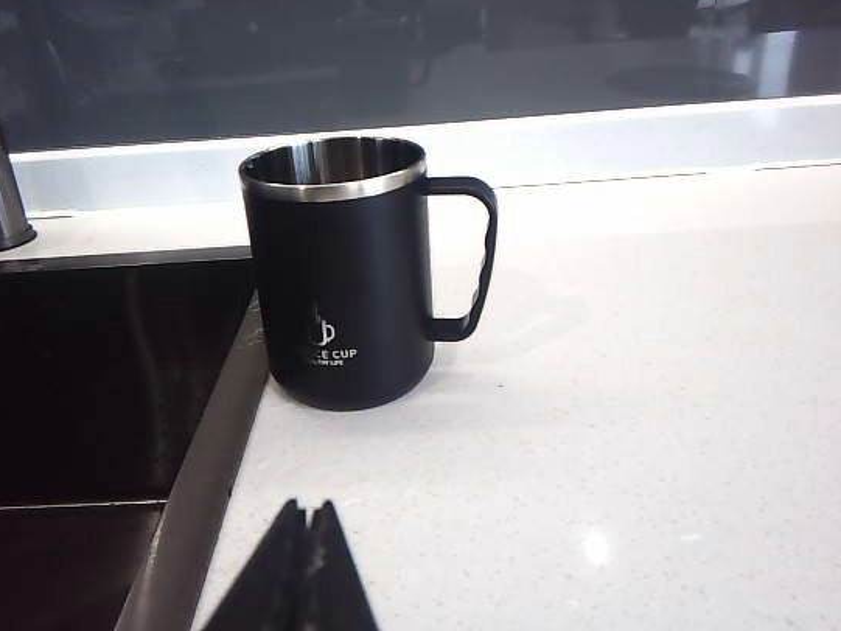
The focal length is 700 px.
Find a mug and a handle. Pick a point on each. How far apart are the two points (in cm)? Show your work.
Mug: at (336, 275), depth ≈ 29.4 cm
Handle: at (490, 252), depth ≈ 31.6 cm
Offset in the image plane ≈ 6.8 cm
Depth offset = 31.6 - 29.4 = 2.2 cm
Distance = √(offset in the image plane² + depth offset²) = √(6.8² + 2.2²) = 7.1 cm
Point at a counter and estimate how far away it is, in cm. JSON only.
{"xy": [650, 400], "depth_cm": 31.7}
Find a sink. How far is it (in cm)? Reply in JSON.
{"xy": [30, 383], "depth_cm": 52.6}
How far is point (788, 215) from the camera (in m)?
0.503
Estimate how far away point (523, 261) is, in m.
0.462
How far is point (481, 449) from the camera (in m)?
0.293
